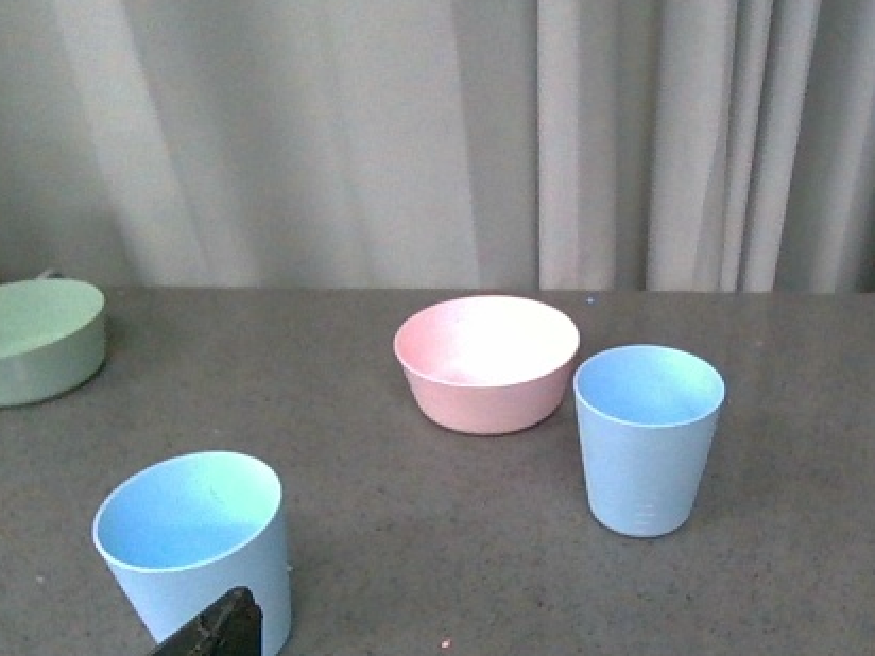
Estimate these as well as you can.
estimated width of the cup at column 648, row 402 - 6.8 cm
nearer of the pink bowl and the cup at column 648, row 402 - The cup
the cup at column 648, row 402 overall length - 10.3 cm
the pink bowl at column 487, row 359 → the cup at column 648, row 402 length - 16.6 cm
